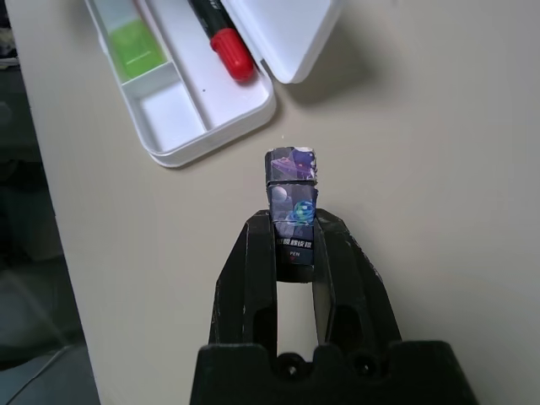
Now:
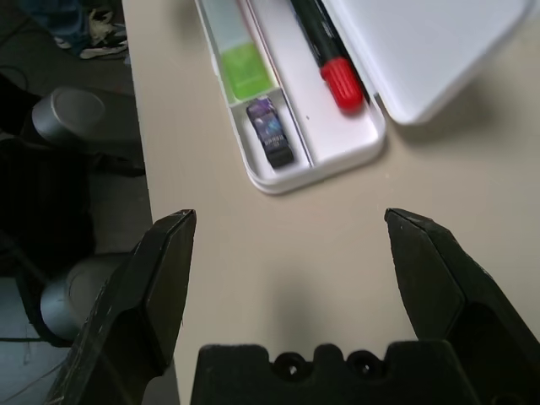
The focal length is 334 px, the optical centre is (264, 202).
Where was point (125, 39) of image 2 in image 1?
hidden
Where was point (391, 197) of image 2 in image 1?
hidden
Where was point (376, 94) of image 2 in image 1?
[262, 59]
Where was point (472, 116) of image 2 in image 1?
[353, 73]
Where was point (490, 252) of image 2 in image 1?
[378, 193]
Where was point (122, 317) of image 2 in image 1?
on the gripper
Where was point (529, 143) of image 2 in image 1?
[401, 93]
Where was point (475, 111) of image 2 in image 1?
[355, 69]
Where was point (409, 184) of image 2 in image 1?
[303, 141]
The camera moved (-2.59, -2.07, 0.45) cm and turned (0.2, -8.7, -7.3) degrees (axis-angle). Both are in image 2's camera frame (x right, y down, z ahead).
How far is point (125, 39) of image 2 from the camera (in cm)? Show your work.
In image 1: hidden, so can't triangulate
Estimated depth ≈ 122.7 cm
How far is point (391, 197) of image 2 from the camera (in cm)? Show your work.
In image 1: hidden, so can't triangulate
Estimated depth ≈ 19.1 cm
